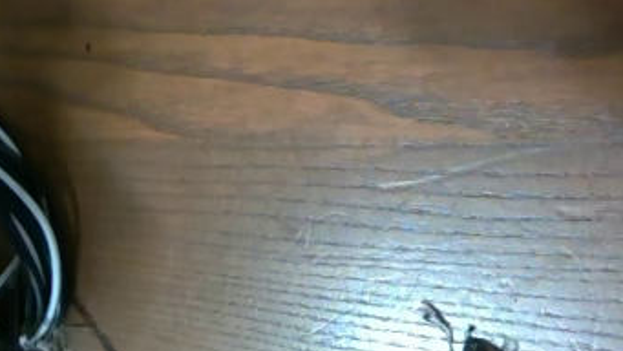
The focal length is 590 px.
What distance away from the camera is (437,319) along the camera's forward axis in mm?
175

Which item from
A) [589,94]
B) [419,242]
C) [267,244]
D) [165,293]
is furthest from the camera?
[165,293]

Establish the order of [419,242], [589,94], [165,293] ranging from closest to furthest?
[589,94], [419,242], [165,293]

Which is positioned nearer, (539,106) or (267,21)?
(539,106)

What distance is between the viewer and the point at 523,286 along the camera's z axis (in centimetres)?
16.4

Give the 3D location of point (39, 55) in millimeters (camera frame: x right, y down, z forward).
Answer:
(-108, -48, 225)

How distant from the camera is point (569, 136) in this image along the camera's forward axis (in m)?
0.154

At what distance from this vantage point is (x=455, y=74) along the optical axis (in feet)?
0.532

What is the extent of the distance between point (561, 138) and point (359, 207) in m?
0.057

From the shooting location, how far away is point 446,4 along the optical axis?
16.0 centimetres

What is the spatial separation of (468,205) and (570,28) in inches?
1.97

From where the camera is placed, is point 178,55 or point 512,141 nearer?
point 512,141

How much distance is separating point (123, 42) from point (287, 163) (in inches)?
2.99

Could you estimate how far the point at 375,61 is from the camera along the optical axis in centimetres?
17.0

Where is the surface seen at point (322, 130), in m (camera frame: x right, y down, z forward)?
(0.003, -0.013, 0.180)

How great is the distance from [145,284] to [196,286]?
2.4cm

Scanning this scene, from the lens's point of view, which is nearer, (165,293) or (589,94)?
(589,94)

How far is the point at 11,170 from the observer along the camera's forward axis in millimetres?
224

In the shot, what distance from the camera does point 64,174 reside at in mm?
229

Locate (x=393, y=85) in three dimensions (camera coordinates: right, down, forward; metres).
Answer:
(0.022, -0.025, 0.170)

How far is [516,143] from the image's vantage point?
159mm

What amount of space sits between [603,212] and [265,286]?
10.1cm
